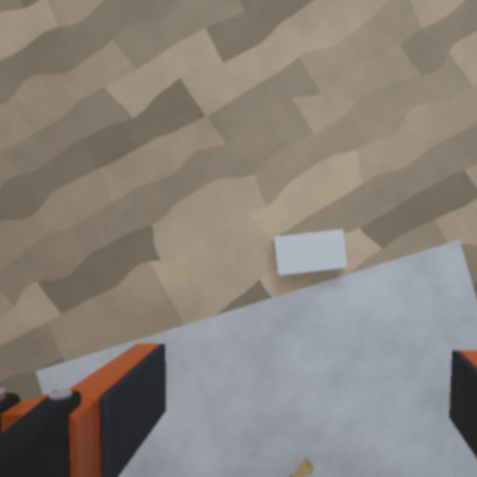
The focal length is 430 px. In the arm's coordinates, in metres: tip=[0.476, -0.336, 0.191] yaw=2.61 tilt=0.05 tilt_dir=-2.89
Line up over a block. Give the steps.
Block: pixel (310, 251)
Going straight down, the gripper lands at: (298, 283)
Gap right in the image ≈ 0.011 m
Gap up in the image ≈ 0.029 m
Image right, in the arm's axes = (cos(yaw), sin(yaw)) = (cos(2.61), sin(2.61)) = (-0.862, 0.507)
Image up, in the arm's axes = (-sin(yaw), cos(yaw)) = (-0.507, -0.862)
Move = gap right * image right + gap up * image up = 0.011 * (-0.862, 0.507) + 0.029 * (-0.507, -0.862) = (-0.024, -0.019) m
Target = tip + move = (0.476, -0.336) + (-0.024, -0.019) = (0.452, -0.355) m
Distance to move = sqrt((-0.024)^2 + (-0.019)^2) = 0.031 m
Lined up already (within 0.02 m)? 0.031 >= 0.02, so no
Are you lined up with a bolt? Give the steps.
Bolt: pixel (296, 476)
Going straight down, the gripper lands at: (298, 283)
Gap right in the image ≈ 0.000 m
Gap up in the image ≈ -0.176 m
Image right, in the arm's axes = (cos(yaw), sin(yaw)) = (cos(2.61), sin(2.61)) = (-0.862, 0.507)
Image up, in the arm's axes = (-sin(yaw), cos(yaw)) = (-0.507, -0.862)
Move = gap right * image right + gap up * image up = 0.000 * (-0.862, 0.507) + (-0.176) * (-0.507, -0.862) = (0.089, 0.152) m
Target = tip + move = (0.476, -0.336) + (0.089, 0.152) = (0.565, -0.184) m
Distance to move = sqrt(0.089^2 + 0.152^2) = 0.176 m
Lined up (within 0.02 m)? 0.176 >= 0.02, so no
